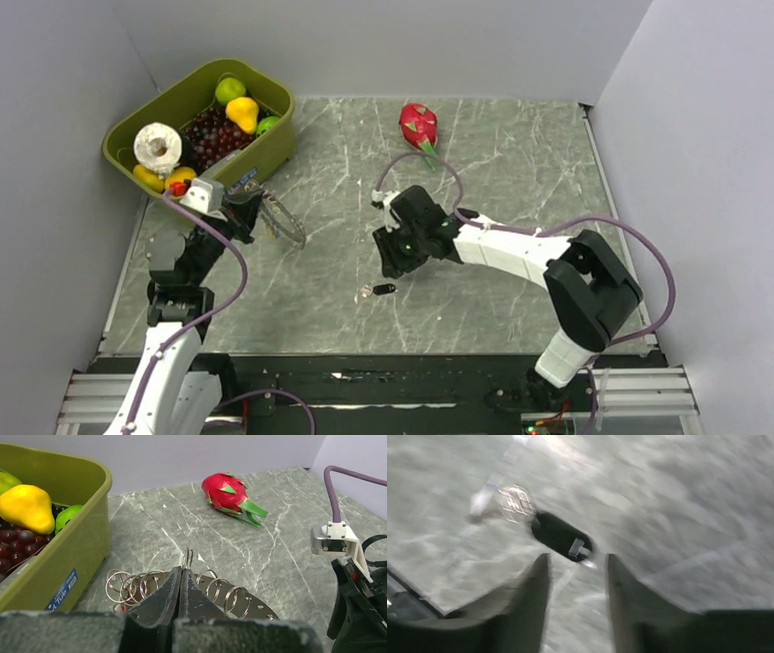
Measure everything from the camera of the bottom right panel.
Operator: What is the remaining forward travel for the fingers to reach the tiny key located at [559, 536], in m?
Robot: About 0.038 m, forward only.
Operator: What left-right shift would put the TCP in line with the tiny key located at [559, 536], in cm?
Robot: My estimate is 1.3 cm to the left.
